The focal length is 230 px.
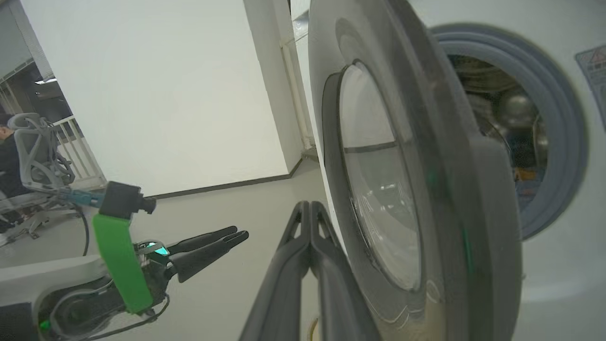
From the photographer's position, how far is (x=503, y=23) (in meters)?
0.229

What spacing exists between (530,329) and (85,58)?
251.0 centimetres

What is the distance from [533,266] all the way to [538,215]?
7.7 centimetres

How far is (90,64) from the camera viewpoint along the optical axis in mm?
1602

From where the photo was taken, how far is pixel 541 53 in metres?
0.214

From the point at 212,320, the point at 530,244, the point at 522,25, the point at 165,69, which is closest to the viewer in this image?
the point at 522,25

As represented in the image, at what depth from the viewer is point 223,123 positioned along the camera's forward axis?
1606 millimetres

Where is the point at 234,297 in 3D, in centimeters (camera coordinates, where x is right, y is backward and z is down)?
(-22.0, -74.1, 41.1)

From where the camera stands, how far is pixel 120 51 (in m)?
1.539

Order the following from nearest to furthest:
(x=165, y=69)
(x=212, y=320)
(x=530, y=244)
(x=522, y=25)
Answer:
(x=522, y=25) < (x=530, y=244) < (x=212, y=320) < (x=165, y=69)

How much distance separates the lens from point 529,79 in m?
0.228

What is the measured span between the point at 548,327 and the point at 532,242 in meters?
0.119

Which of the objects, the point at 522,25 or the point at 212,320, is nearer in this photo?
the point at 522,25

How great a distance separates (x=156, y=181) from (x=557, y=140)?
7.098 ft

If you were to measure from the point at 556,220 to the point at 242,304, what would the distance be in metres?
0.755

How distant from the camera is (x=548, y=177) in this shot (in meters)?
0.243

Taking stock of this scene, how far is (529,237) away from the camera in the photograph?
283 millimetres

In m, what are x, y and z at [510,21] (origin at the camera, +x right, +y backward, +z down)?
(0.216, -0.224, -0.155)

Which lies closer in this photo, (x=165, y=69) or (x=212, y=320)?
(x=212, y=320)

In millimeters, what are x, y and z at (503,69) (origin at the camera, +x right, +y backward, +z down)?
(227, -248, -114)

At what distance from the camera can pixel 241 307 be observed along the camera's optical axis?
70.3 centimetres

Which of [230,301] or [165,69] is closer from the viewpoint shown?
[230,301]

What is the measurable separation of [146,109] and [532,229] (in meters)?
2.099
